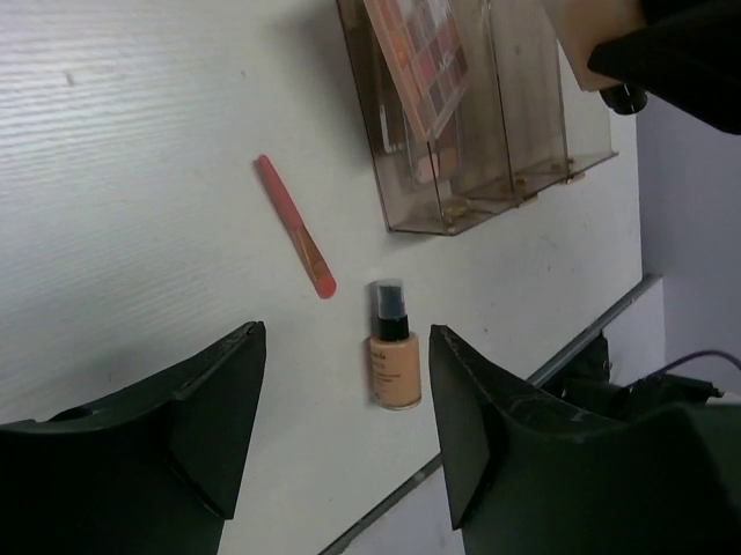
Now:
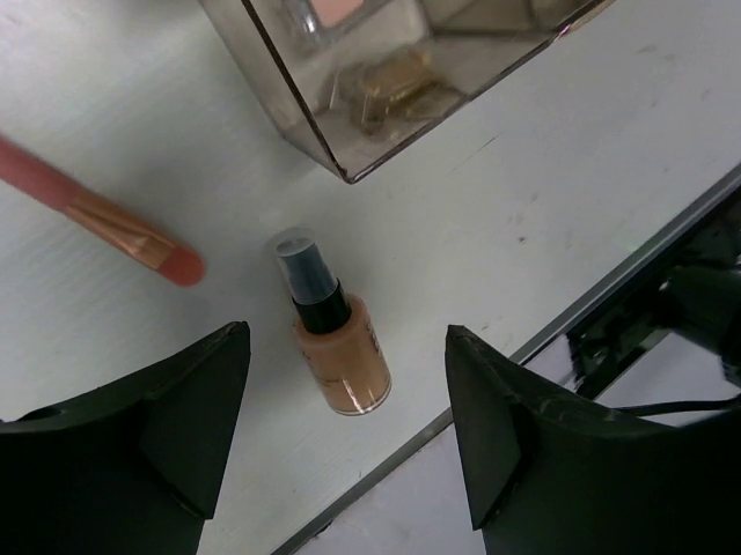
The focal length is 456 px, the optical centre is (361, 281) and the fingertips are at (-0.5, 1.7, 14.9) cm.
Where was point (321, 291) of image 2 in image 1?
[397, 313]
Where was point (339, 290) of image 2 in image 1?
[406, 319]
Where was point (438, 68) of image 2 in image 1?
[474, 205]
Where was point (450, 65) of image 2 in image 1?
[479, 205]
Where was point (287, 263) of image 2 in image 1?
[382, 291]
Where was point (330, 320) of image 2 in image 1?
[397, 333]
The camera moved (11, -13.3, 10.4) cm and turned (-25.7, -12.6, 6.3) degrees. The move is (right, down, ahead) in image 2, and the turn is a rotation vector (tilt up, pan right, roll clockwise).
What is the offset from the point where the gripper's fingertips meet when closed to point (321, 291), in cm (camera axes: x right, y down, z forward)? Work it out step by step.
Match in image 1: (397, 313)
Lens distortion: small
With the camera's turn undone = (397, 313) rotated by (25.7, 12.6, -6.3) degrees = (501, 85)
Parallax in y = 85 − 291 = -206 px
Pixels from centre = 85 − 281 = -196 px
Depth = (focal length × move down − pixels from centre × move ahead) / parallax = (456 × (-13.3) − (-196) × 10.4) / (-206) = (-6064.8 − (-2038.4)) / (-206) = -4026.4 / (-206) = 19.5 cm
Right of the camera = (x − centre x) × depth / focal length = (321 − 361) × 19.5 / 456 = -1.7 cm
Down from the camera = (y − centre y) × depth / focal length = (291 − 281) × 19.5 / 456 = 0.4 cm
Offset = (right, down, depth) − fingertips = (-1.7, 0.4, 19.5) − (-0.5, 1.7, 14.9) = (-1.2, -1.3, 4.6) cm
Would closing now pinch that exact spot? no
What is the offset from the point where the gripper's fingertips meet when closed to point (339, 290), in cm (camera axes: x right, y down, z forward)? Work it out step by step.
Match in image 1: (406, 319)
Lens distortion: small
With the camera's turn undone = (406, 319) rotated by (25.7, 12.6, -6.3) degrees = (512, 90)
Parallax in y = 90 − 290 = -200 px
Pixels from centre = 90 − 281 = -191 px
Depth = (focal length × move down − pixels from centre × move ahead) / parallax = (456 × (-13.3) − (-191) × 10.4) / (-200) = (-6064.8 − (-1986.4)) / (-200) = -4078.4 / (-200) = 20.4 cm
Right of the camera = (x − centre x) × depth / focal length = (339 − 361) × 20.4 / 456 = -1.0 cm
Down from the camera = (y − centre y) × depth / focal length = (290 − 281) × 20.4 / 456 = 0.4 cm
Offset = (right, down, depth) − fingertips = (-1.0, 0.4, 20.4) − (-0.5, 1.7, 14.9) = (-0.5, -1.3, 5.5) cm
Would closing now pinch that exact spot? no
